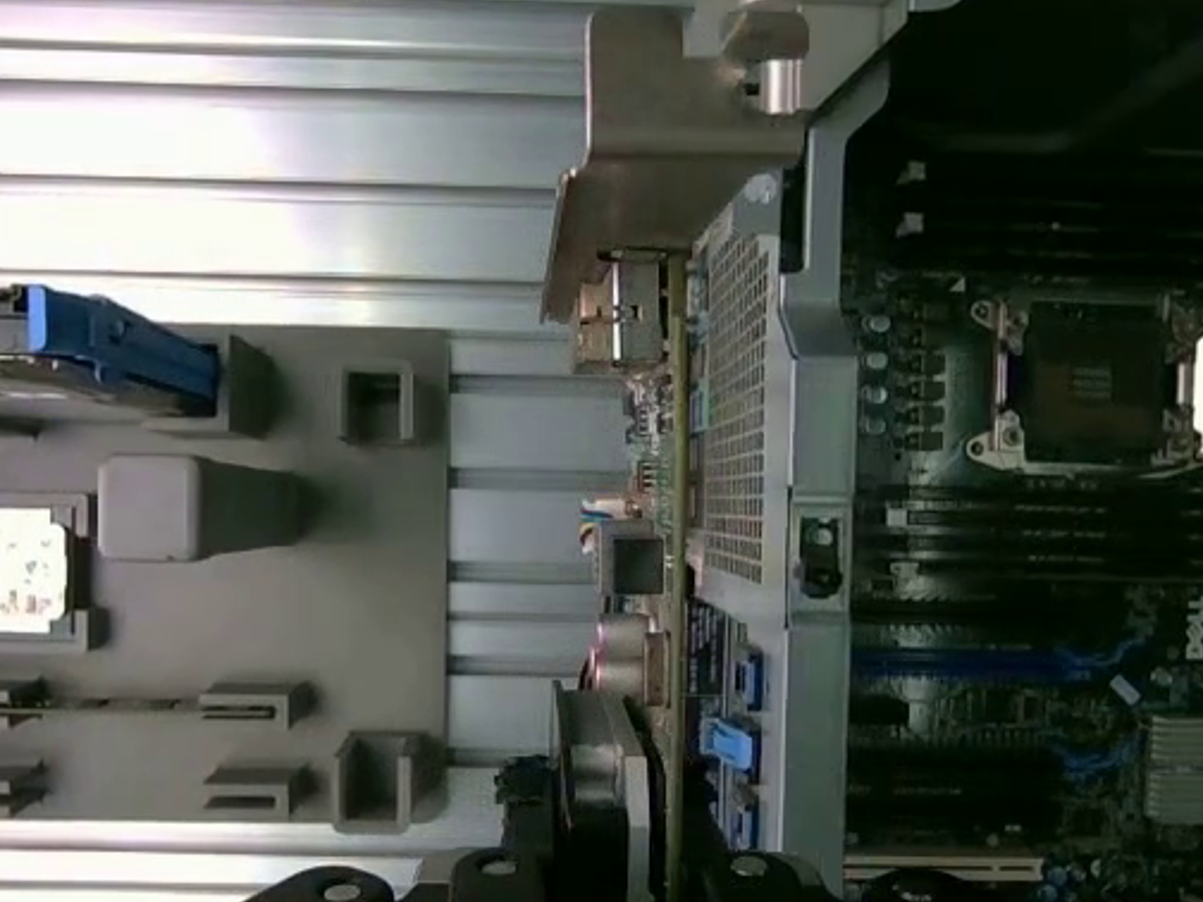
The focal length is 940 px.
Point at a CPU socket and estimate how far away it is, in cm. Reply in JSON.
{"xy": [1089, 371], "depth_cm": 38.2}
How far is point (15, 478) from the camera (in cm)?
39.0
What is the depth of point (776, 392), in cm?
24.7
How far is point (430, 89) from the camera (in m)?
0.396
